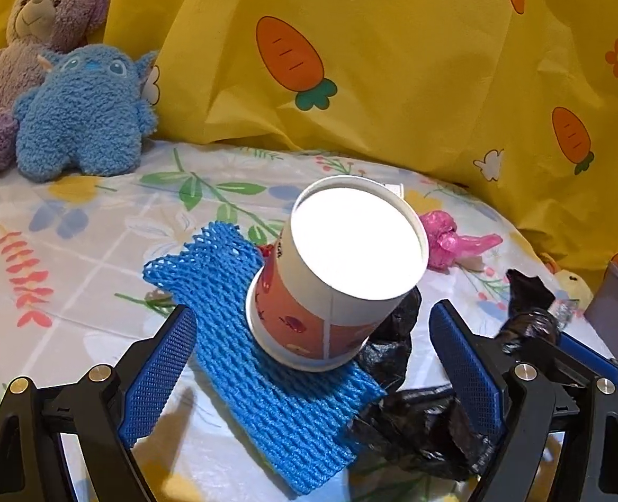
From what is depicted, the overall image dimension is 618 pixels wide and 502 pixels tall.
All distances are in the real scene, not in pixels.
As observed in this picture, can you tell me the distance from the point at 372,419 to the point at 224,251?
135 mm

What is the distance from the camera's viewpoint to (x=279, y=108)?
1.505ft

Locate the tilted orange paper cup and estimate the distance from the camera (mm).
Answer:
(343, 272), 105 mm

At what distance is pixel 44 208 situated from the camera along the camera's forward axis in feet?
0.781

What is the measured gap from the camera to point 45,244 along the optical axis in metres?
0.207

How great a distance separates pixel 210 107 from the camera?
14.29 inches

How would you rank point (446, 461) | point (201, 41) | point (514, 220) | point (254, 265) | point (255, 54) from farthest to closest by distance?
point (514, 220) → point (255, 54) → point (201, 41) → point (254, 265) → point (446, 461)

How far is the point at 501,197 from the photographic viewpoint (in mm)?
492

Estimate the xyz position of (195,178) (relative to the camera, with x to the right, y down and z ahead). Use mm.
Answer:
(-131, -81, 347)

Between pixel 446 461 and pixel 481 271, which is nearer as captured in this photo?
pixel 446 461

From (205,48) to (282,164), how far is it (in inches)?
7.24

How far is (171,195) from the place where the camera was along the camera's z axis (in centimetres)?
31.5

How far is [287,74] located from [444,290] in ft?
1.207

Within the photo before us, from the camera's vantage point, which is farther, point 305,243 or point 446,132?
point 446,132

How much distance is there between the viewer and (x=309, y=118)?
1.544 feet

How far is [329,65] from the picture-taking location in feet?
1.395

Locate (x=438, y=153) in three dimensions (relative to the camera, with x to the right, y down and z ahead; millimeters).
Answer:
(198, -146, 449)

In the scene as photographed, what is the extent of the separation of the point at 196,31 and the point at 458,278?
1.335ft
